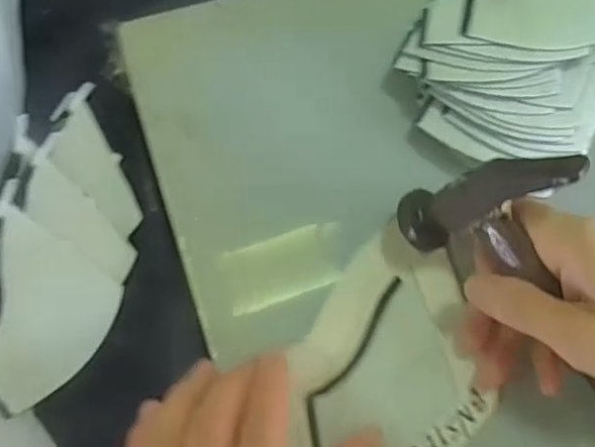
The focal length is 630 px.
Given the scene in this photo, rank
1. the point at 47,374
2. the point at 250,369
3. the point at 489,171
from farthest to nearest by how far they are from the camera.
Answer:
the point at 47,374, the point at 250,369, the point at 489,171

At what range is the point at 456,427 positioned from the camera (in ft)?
1.000

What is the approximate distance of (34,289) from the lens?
332mm

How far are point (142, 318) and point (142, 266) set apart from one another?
26 mm

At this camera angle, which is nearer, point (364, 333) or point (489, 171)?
point (489, 171)

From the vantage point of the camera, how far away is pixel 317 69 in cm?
33.3

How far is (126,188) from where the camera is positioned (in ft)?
1.127

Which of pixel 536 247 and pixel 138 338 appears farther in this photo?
pixel 138 338

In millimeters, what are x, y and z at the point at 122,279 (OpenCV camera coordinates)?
(-83, 27, 343)

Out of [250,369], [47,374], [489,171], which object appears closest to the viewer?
[489,171]

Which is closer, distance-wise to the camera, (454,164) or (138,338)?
(454,164)

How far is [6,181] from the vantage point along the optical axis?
1.096 ft

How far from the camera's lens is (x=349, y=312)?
313 millimetres

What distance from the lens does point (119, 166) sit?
343mm

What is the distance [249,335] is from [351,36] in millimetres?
162

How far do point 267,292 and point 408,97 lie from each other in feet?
0.402

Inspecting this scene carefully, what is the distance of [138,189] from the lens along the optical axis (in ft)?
1.129

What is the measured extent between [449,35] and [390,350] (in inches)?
6.18

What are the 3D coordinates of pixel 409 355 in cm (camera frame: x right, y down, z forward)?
(5.7, 6.5, 31.0)

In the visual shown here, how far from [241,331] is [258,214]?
0.059 m

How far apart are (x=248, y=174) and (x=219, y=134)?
0.025 m

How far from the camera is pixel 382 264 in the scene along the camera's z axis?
1.024 ft

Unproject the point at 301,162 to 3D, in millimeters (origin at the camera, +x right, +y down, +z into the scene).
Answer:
(5, -33, 338)
